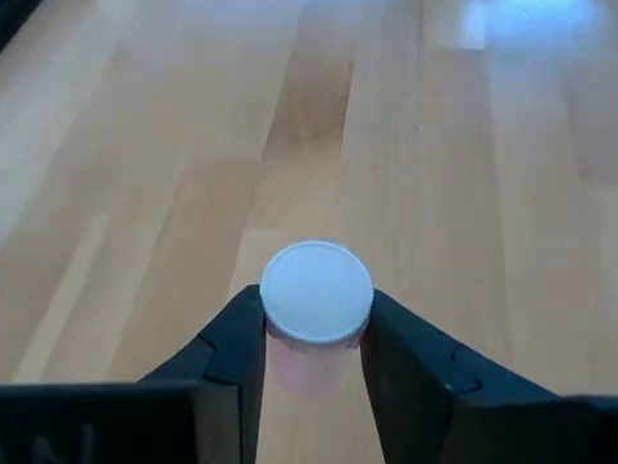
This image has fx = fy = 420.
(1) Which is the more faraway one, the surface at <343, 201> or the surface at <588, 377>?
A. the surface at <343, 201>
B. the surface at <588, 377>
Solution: A
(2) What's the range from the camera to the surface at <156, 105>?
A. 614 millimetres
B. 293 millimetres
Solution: B
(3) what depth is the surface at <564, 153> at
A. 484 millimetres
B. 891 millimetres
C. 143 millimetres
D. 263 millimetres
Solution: D
